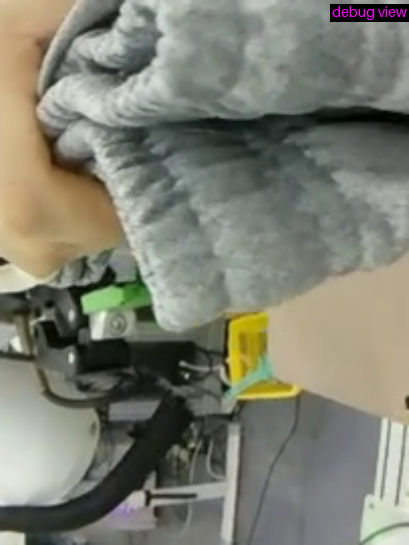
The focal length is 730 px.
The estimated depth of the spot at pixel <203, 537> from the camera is 2847mm.
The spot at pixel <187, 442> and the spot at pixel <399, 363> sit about 2061mm from each other.
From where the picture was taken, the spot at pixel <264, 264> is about 125mm away.
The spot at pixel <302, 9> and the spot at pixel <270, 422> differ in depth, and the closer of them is the spot at pixel <302, 9>.
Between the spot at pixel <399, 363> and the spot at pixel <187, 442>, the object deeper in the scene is the spot at pixel <187, 442>.
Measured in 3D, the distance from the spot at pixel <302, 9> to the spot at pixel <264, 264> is 43mm.
